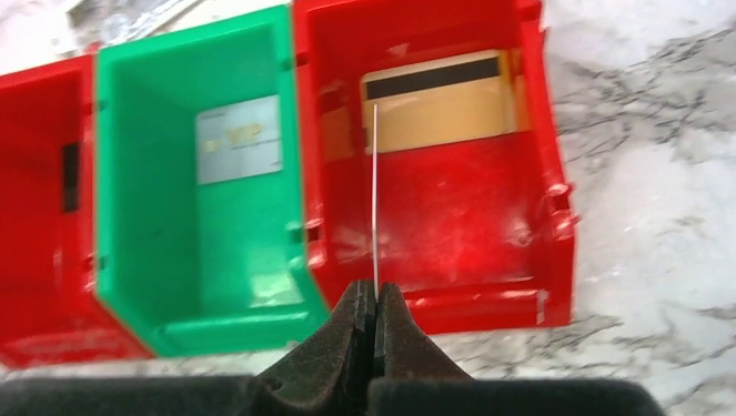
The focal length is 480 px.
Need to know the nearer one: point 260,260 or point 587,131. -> point 587,131
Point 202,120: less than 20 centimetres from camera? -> no
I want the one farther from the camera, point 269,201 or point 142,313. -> point 269,201
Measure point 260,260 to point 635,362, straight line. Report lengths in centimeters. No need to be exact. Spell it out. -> twenty-three centimetres
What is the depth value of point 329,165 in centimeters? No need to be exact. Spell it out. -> twenty-five centimetres
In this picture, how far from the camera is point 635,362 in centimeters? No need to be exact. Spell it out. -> twenty-five centimetres
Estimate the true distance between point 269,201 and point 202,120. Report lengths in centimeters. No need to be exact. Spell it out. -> eight centimetres
